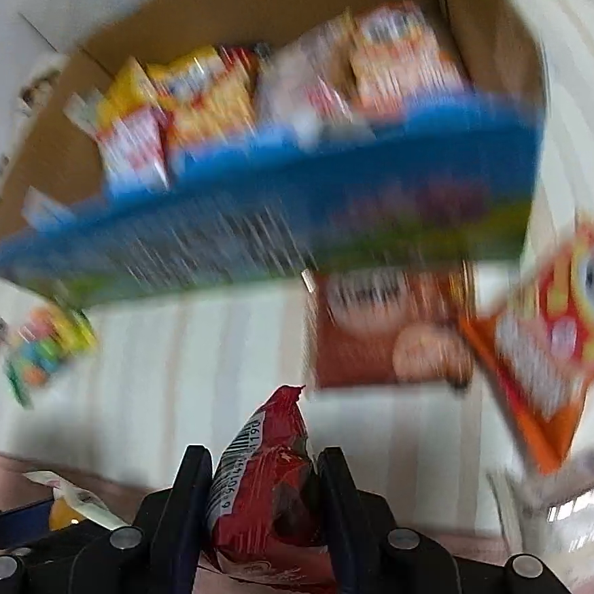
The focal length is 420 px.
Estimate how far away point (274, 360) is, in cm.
21.1
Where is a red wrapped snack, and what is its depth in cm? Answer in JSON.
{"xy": [268, 502], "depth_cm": 9.4}
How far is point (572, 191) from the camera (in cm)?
16.2
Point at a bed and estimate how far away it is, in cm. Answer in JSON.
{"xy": [198, 366], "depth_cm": 23.0}
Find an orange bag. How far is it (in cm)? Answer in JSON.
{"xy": [564, 339], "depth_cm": 13.2}
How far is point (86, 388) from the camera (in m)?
0.27
